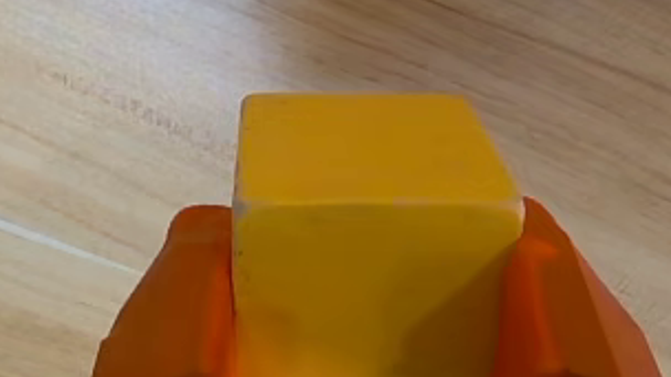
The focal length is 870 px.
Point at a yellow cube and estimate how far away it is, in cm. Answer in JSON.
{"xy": [378, 206], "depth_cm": 11.7}
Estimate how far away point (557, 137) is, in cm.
21.1
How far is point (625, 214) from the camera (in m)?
0.220
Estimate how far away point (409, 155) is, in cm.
12.8
